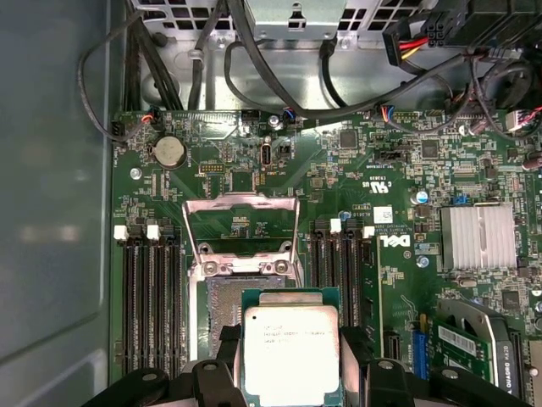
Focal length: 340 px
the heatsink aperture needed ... 45 millimetres
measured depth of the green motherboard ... 232 millimetres
